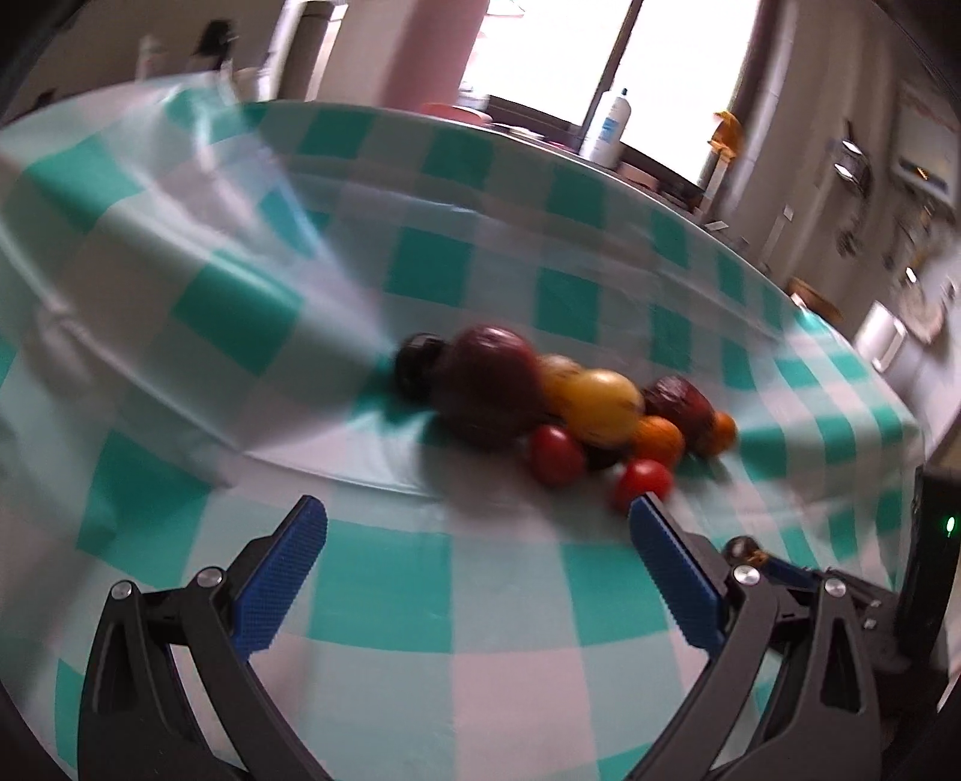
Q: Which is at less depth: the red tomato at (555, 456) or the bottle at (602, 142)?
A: red tomato
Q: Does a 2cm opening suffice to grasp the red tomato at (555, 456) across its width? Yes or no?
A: no
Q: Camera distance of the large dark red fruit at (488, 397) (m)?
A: 0.182
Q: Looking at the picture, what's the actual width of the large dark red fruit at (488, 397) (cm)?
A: 6.0
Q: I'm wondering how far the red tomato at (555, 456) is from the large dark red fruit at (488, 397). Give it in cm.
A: 4.9
